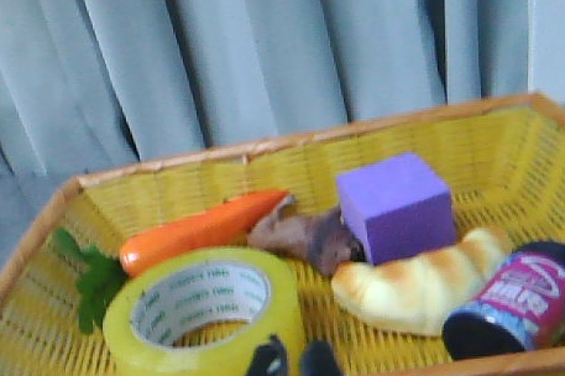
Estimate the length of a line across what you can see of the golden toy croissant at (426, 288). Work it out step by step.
True span ≈ 4.7 cm
Edges: (417, 255), (439, 335)
Apparent span = √((439 − 417)² + (335 − 255)²) = 83 px
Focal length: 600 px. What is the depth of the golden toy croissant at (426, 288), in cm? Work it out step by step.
Depth = focal length × true span ÷ apparent span = 600 × 4.7 ÷ 83 = 34.0 cm
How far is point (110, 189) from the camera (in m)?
0.507
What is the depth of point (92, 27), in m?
0.611
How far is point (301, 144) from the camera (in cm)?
48.8
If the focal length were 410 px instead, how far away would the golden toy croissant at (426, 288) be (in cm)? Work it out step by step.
Depth = focal length × true span ÷ apparent span = 410 × 4.7 ÷ 83 = 23.2 cm
